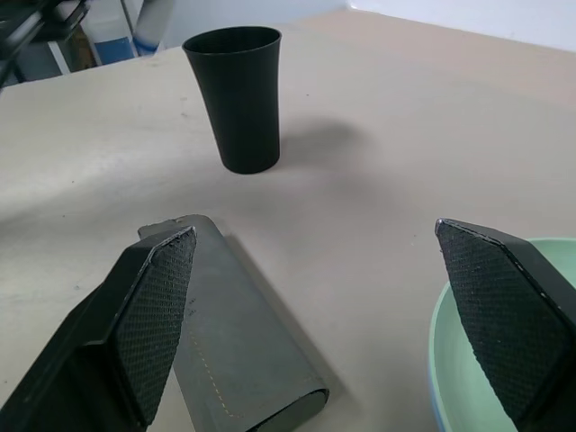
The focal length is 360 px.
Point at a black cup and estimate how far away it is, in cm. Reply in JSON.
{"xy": [240, 94], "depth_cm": 28.9}
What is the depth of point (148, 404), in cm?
6.9
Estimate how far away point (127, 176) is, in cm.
35.1
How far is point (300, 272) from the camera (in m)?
0.24
